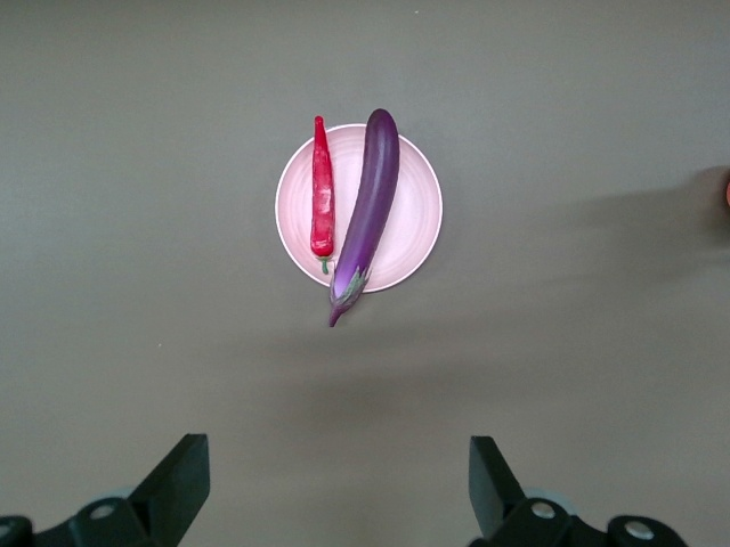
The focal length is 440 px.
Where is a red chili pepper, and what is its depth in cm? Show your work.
Position in the image: (323, 188)
Edges: (322, 117), (322, 268)
Size in pixels = 268 - 117 = 151 px
True size ≈ 17.2 cm
Depth = focal length × true size / size in pixels = 440 × 17.2 / 151 = 50.1 cm
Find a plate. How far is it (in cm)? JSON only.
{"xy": [408, 238], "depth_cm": 53.6}
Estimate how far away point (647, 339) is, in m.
0.553
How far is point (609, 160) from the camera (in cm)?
53.0
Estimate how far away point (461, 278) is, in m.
0.551
